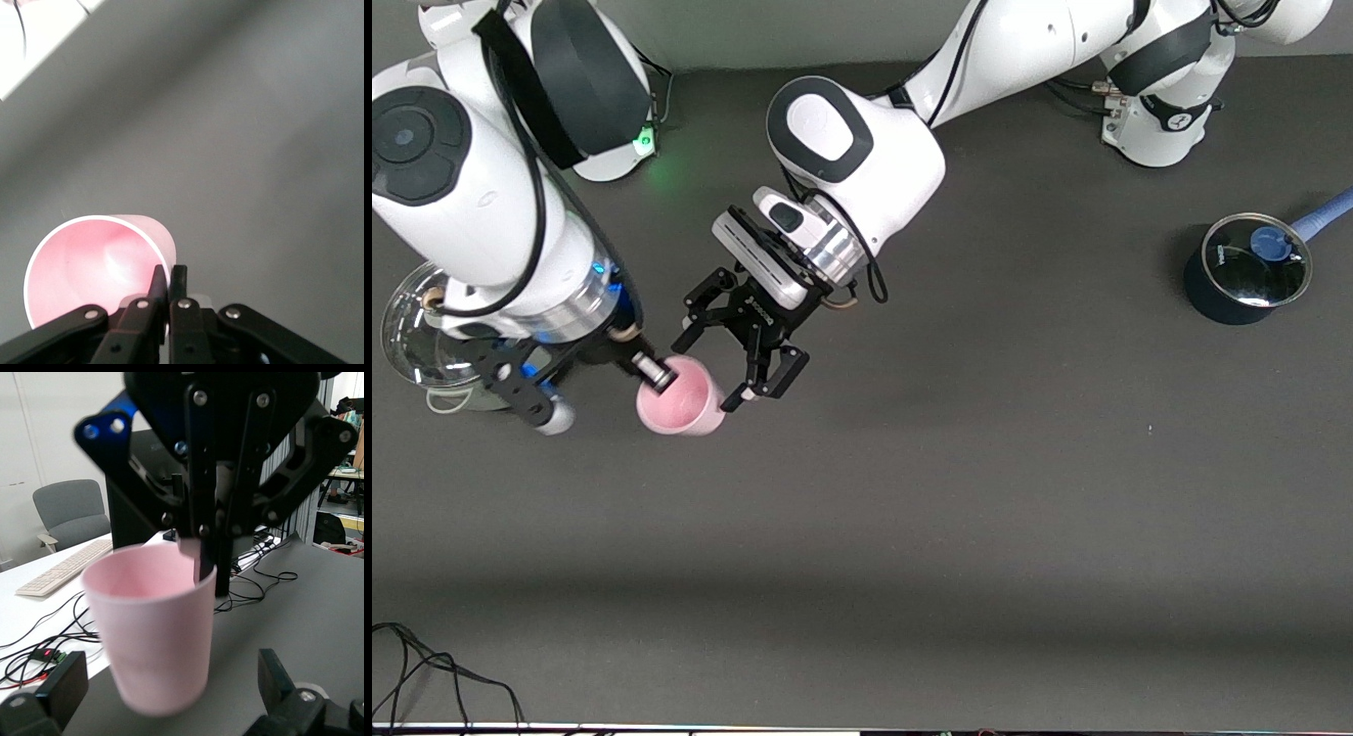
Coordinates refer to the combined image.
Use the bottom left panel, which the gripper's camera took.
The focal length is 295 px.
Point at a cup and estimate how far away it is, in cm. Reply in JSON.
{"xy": [153, 630], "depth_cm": 16.1}
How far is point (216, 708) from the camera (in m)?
0.544
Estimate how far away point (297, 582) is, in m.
0.928
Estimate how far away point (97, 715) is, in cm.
54.1
